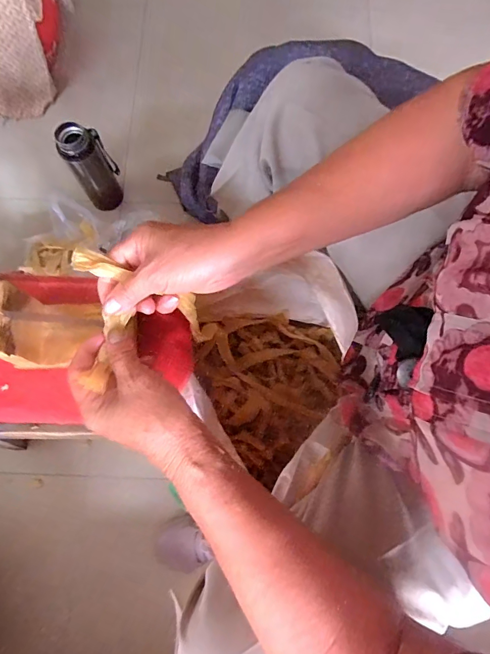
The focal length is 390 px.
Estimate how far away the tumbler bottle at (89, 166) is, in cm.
79.8
